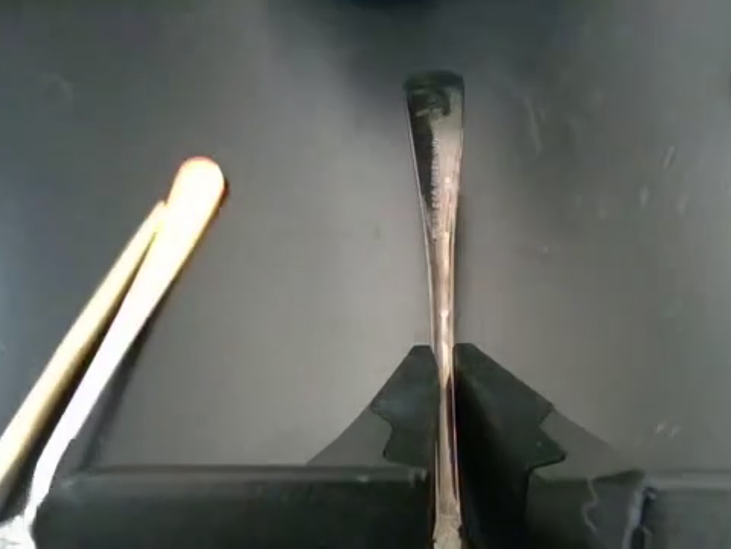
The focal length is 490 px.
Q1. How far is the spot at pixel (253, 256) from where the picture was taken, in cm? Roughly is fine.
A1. The depth is 17 centimetres.

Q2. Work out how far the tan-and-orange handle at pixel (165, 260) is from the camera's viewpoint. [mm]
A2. Estimated at 171 millimetres.

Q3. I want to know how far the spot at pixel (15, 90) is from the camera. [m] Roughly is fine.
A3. It's 0.22 metres away.

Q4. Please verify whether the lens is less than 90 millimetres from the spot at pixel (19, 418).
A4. No

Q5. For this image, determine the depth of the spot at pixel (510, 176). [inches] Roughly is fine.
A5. Somewhere near 6 inches.

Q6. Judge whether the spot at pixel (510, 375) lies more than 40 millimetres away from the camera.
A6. Yes

